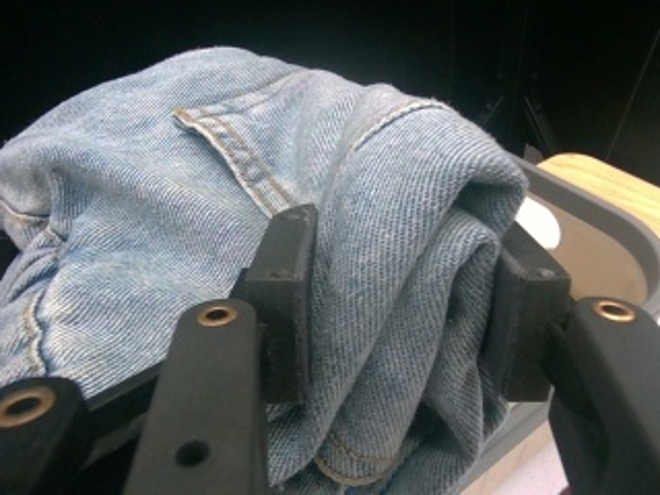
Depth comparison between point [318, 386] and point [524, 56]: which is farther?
Point [524, 56].
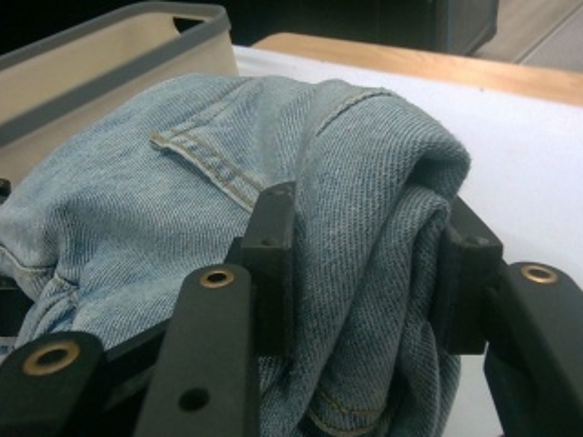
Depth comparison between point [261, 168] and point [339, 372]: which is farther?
Point [261, 168].
